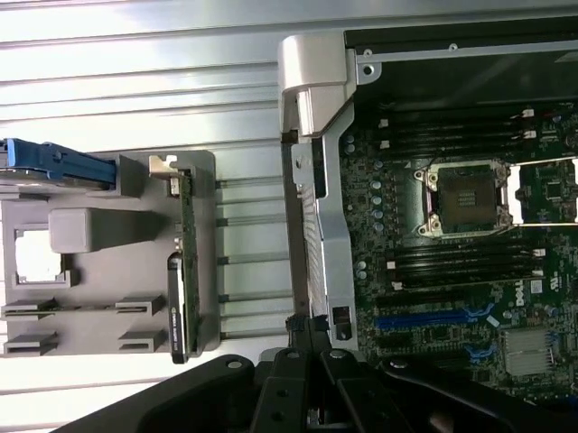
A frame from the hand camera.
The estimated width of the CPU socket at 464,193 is 8 cm.
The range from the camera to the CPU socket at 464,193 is 35 cm.
